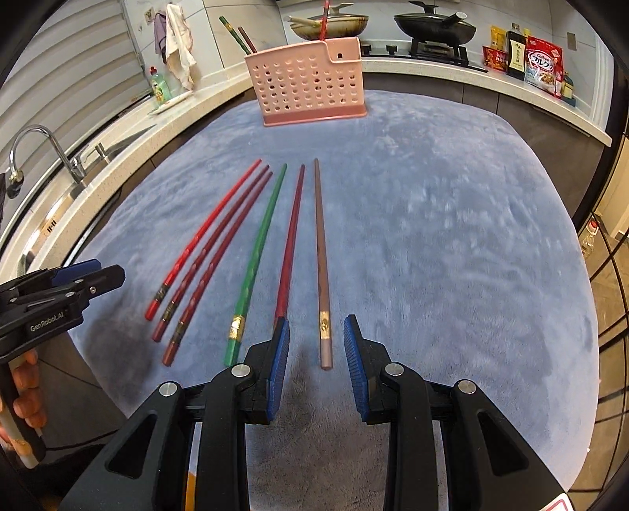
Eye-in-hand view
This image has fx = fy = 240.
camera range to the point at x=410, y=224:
21cm.
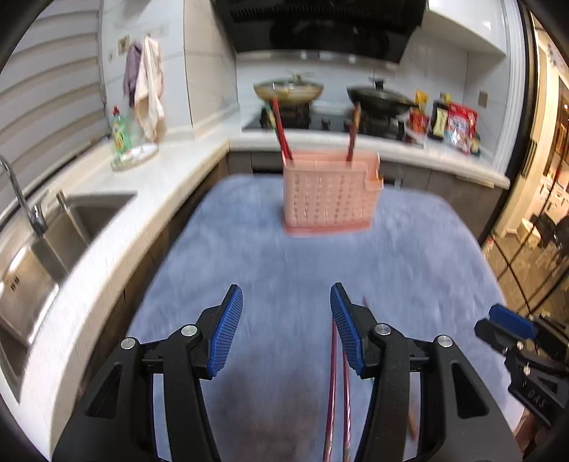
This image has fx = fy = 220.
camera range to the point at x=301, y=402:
20cm.
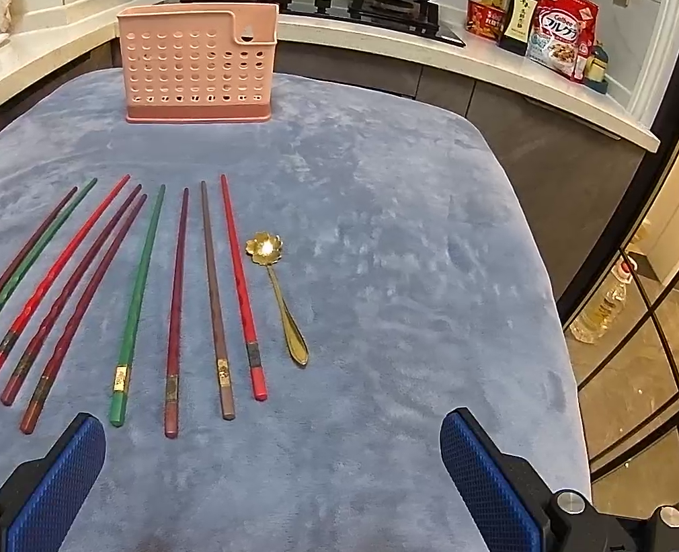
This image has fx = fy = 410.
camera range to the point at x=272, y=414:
24cm.
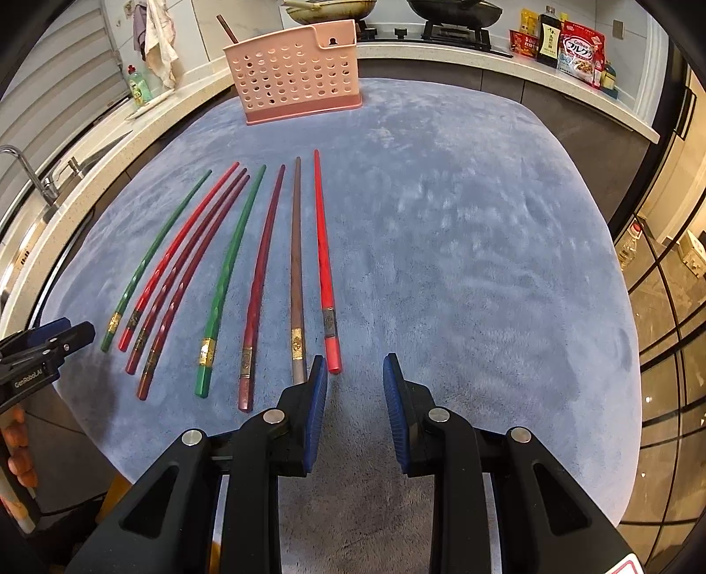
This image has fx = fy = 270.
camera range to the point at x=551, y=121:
51cm.
